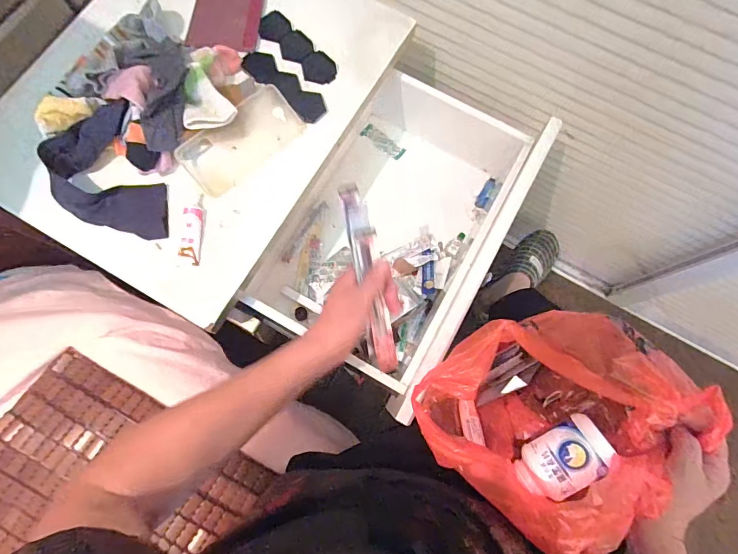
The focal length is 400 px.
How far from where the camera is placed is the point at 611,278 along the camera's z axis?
3.514 feet

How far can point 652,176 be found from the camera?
0.74 m

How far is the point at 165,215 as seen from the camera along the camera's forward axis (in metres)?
0.53

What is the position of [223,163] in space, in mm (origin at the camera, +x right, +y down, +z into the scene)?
(-201, -157, 551)

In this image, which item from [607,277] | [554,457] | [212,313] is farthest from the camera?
[607,277]

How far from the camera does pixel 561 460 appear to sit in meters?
0.38

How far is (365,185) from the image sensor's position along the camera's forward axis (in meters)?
0.74

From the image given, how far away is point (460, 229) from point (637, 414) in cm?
42.0

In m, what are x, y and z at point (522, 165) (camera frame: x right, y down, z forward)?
(0.235, -0.171, 0.611)

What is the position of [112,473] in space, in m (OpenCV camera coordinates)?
(-0.206, 0.158, 0.320)

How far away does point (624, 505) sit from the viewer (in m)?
0.35

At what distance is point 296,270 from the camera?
70.1 centimetres

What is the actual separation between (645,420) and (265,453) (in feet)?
1.52

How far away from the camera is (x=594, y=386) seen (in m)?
0.38

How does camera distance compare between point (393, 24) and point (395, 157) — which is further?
point (395, 157)

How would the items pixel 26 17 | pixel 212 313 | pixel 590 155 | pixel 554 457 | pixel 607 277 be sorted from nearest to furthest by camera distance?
pixel 554 457 → pixel 212 313 → pixel 26 17 → pixel 590 155 → pixel 607 277

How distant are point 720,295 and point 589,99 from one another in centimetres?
59.4

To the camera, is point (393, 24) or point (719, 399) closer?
point (719, 399)

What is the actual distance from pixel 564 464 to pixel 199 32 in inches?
29.09

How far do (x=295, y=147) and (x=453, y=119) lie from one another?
0.40 m

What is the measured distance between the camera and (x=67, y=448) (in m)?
0.52

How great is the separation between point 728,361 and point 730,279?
43.3cm
